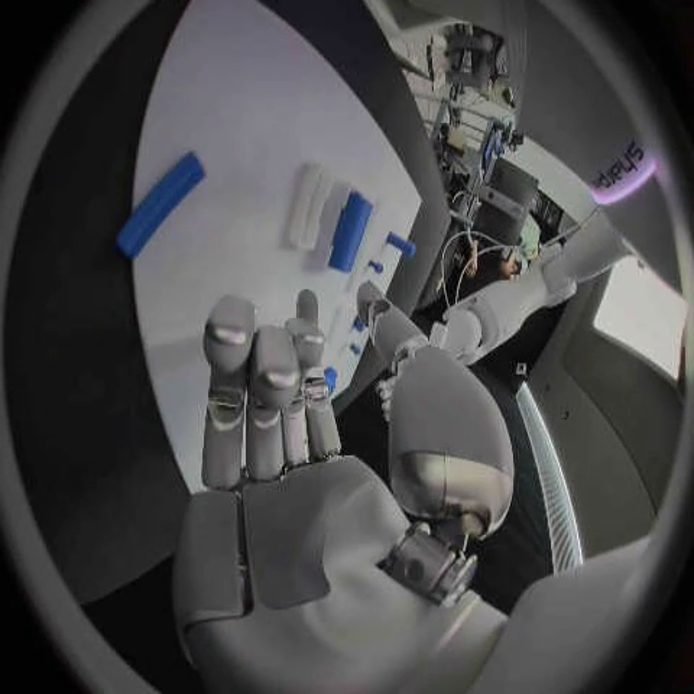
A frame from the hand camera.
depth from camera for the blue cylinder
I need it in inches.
6.7 inches
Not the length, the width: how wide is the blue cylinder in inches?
1.1 inches
